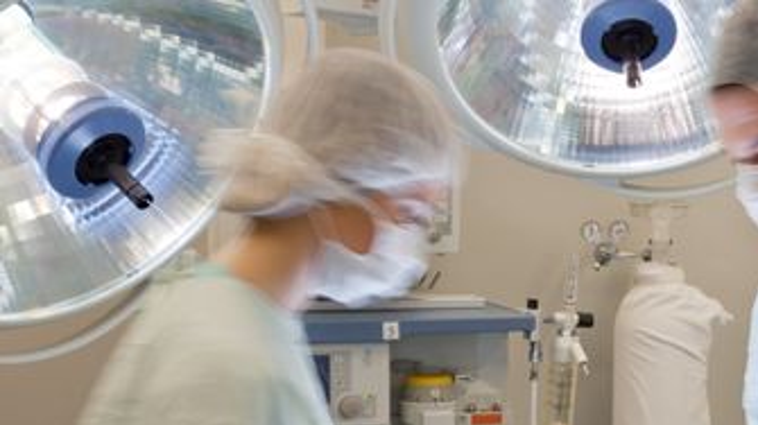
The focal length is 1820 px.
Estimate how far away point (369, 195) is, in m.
2.242
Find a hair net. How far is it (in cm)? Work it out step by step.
Position in the image: (336, 139)
Edge pixels: (211, 168), (442, 109)
Size in pixels = √((442 - 211)² + (168 - 109)²) = 238 px
True size ≈ 29.1 cm
Distance = focal length × true size / size in pixels = 1820 × 29.1 / 238 = 222.5 cm
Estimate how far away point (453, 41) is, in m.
2.103
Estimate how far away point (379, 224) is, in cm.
224.4
